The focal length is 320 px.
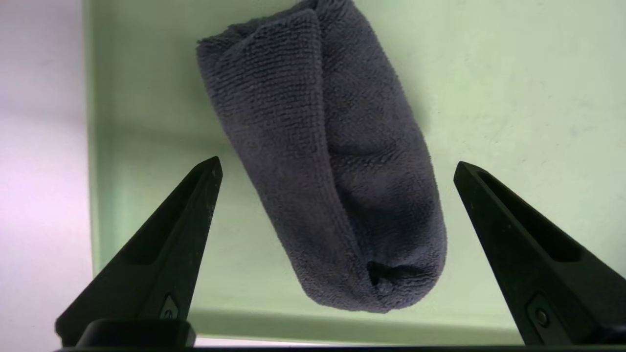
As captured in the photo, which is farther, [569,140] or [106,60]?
[569,140]

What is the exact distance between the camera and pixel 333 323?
193 millimetres

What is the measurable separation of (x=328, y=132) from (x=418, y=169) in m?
0.04

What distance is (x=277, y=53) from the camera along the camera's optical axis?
8.4 cm

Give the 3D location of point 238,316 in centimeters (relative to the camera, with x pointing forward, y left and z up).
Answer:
(17.9, 4.2, -7.9)

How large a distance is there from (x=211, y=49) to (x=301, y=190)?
0.05m

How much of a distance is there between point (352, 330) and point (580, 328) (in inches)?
5.93

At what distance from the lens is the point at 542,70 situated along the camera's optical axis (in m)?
0.14

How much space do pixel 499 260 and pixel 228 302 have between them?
13.7cm

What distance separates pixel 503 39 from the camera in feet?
0.45

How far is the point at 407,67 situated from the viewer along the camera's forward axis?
0.443ft

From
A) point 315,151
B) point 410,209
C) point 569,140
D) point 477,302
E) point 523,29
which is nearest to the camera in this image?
point 315,151

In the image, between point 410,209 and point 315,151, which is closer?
point 315,151

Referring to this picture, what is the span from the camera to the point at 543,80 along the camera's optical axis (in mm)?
147

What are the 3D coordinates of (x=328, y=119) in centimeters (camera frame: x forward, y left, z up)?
(9.0, -0.5, 1.7)

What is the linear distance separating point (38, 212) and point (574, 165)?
0.876ft

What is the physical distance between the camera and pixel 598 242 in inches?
7.76

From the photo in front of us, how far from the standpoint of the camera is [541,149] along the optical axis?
16.2cm

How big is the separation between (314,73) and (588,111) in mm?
157

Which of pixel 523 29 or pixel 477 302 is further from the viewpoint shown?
pixel 477 302

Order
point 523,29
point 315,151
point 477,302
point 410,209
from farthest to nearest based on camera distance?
point 477,302 → point 523,29 → point 410,209 → point 315,151

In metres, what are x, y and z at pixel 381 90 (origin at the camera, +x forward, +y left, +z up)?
(0.097, -0.021, 0.027)

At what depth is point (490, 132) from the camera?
0.15m
